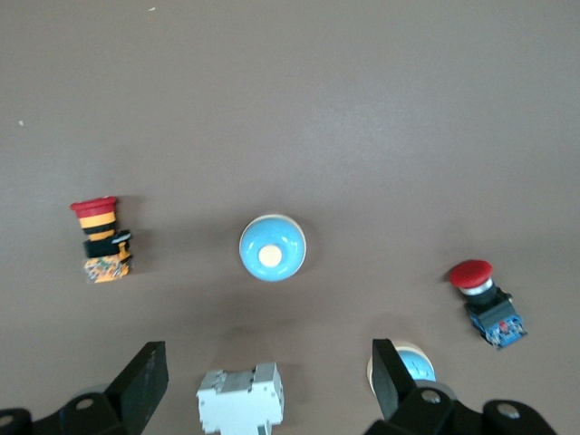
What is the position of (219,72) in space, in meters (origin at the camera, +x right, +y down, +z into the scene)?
(-0.067, -0.137, 0.326)

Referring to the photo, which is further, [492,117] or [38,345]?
[38,345]

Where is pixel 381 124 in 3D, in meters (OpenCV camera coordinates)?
(0.085, -0.089, 0.328)

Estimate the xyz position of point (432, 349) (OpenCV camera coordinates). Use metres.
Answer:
(0.143, 0.132, 0.353)

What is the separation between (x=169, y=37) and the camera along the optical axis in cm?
32.3

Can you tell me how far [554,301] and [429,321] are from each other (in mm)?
124

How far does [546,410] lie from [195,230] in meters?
0.402

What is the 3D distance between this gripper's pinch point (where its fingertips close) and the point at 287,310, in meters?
0.192

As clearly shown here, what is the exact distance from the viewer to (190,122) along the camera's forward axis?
1.091 ft

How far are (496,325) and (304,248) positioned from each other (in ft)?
0.619

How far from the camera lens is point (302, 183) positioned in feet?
1.106

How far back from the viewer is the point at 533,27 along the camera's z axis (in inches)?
12.37

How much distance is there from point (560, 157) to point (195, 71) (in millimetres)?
353

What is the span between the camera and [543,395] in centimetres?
35.6

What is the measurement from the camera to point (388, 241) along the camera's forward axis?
1.121 ft

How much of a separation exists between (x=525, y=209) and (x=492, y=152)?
0.064 m

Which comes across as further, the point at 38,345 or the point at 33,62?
the point at 38,345

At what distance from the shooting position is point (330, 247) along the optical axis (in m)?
0.344

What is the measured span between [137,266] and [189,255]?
5.5cm

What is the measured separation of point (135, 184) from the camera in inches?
13.40

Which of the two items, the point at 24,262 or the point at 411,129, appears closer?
the point at 411,129

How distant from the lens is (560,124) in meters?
0.324

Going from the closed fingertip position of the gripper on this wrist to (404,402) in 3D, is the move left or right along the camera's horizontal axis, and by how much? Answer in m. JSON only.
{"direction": "right", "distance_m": 0.044}

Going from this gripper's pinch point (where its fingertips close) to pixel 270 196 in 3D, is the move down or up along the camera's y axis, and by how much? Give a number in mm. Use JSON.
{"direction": "up", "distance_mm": 82}

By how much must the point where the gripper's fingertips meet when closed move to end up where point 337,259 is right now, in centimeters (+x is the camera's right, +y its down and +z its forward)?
(5.6, -2.0, 18.1)
